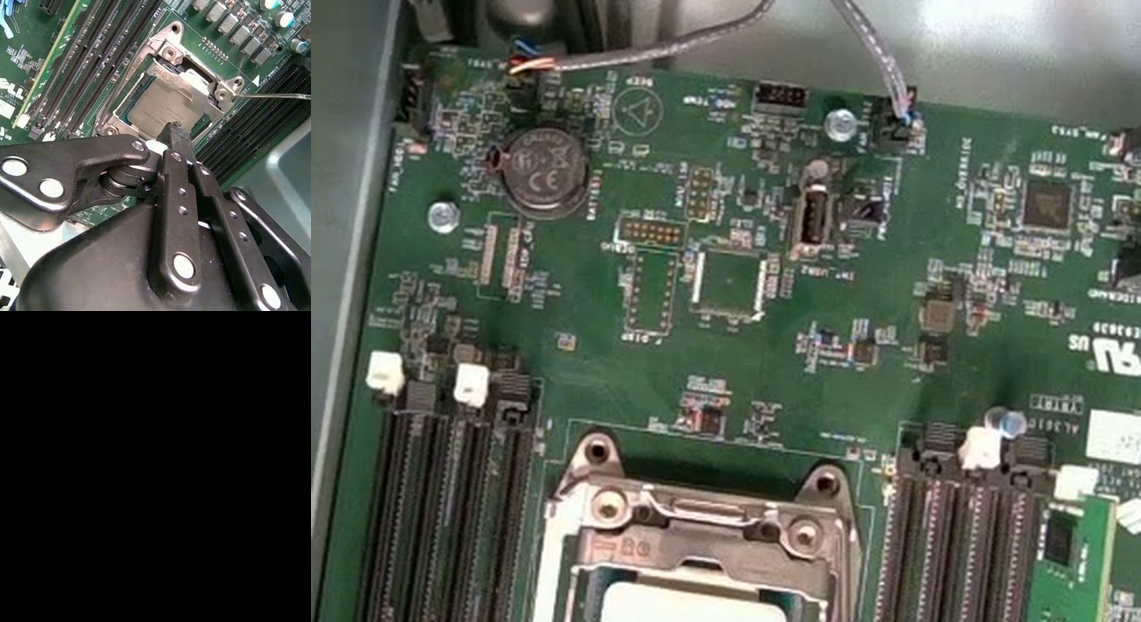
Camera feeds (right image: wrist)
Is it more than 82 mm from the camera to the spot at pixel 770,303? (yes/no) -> Yes.
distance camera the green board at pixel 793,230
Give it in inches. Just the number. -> 7.9
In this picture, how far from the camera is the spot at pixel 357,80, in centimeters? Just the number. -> 18.5
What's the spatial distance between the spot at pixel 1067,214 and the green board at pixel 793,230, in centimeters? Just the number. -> 6.8
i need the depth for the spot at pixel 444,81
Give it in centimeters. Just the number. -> 20.5
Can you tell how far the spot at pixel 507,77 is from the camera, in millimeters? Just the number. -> 204
